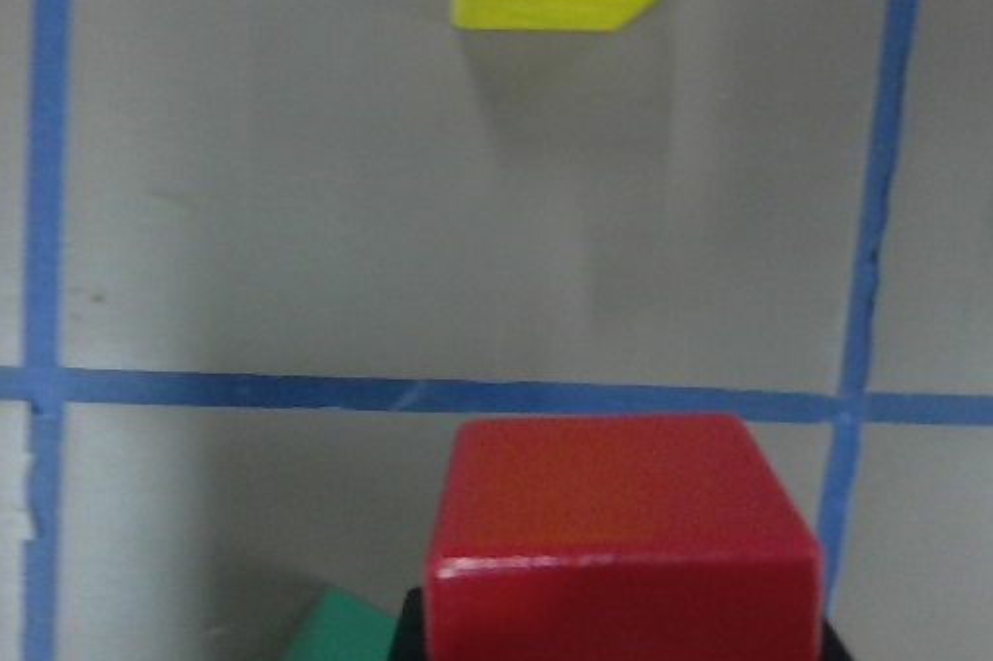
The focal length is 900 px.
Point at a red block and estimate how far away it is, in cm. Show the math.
Pixel: (626, 587)
Endpoints: (425, 594), (820, 594)
Apparent size = 820 − 425 = 395 px
True size ≈ 4.9 cm
Depth = focal length × true size ÷ apparent size = 900 × 4.9 ÷ 395 = 11.2 cm
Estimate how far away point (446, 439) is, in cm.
26.7
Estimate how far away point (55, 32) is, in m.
0.239
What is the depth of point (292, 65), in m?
0.247
